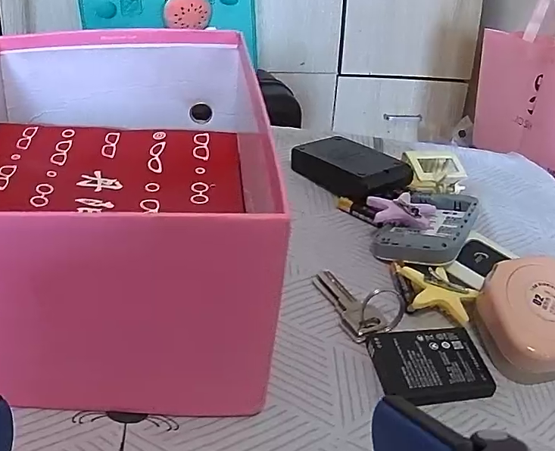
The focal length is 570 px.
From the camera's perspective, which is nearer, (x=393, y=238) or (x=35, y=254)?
(x=35, y=254)

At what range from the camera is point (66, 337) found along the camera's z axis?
221mm

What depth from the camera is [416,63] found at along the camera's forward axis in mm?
1279

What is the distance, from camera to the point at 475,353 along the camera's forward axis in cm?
30.5

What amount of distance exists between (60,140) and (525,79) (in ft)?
2.943

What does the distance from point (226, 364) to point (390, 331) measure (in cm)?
11.5

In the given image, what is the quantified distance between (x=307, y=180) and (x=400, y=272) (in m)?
0.143

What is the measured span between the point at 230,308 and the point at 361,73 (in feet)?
3.716

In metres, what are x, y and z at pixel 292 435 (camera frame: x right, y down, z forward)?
(0.009, 0.098, 0.254)

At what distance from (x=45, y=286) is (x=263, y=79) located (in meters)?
0.945

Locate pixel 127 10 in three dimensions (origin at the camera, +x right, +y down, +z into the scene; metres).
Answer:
(-0.241, -0.367, 0.890)

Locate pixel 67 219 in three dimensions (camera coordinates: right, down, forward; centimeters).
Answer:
(-7.4, -0.3, 19.1)

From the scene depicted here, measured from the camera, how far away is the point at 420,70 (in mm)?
1293

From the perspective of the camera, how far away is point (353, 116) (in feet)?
4.329

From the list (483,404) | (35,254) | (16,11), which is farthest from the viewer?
(16,11)

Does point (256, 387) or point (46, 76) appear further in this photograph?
point (46, 76)

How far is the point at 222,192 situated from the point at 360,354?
158 millimetres

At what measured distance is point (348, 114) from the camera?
1313 millimetres

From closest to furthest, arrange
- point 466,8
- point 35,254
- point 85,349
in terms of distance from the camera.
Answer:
point 35,254
point 85,349
point 466,8

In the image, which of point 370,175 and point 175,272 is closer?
point 175,272

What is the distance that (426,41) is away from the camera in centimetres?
125.8

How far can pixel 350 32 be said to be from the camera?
1.205 m

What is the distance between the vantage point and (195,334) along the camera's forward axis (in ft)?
0.739
